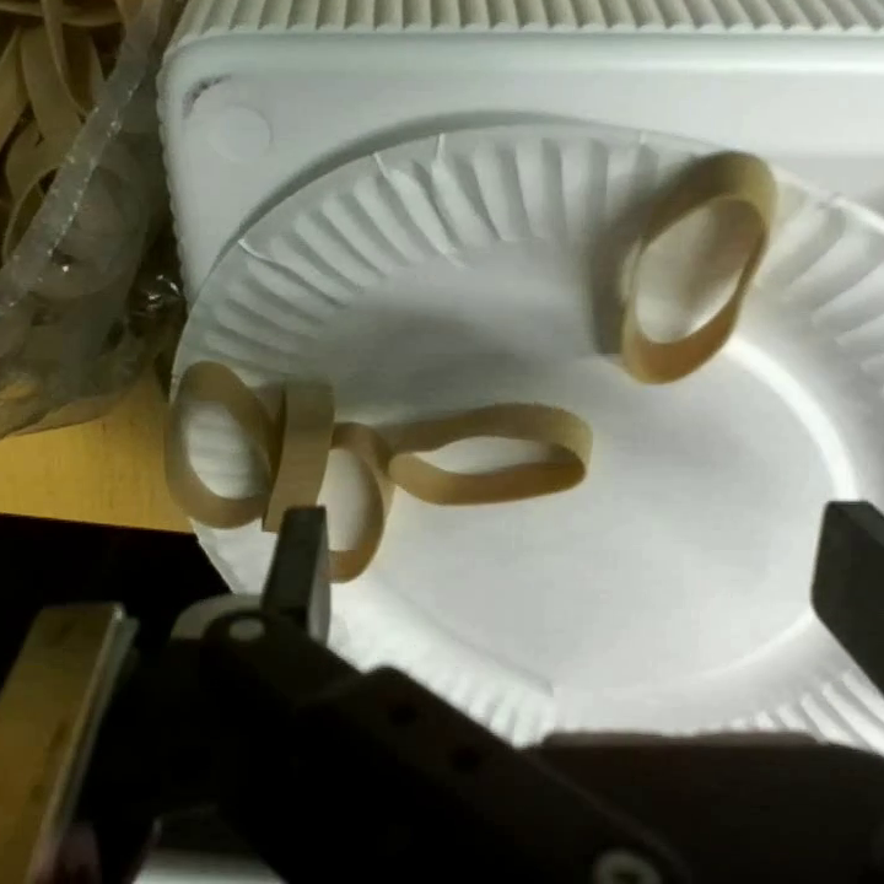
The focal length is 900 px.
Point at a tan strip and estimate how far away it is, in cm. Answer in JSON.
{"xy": [725, 179], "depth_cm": 17.2}
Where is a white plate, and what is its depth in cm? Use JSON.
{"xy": [593, 605], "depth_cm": 27.5}
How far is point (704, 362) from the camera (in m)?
0.196
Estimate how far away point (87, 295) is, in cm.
24.0
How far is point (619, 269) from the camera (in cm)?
20.1
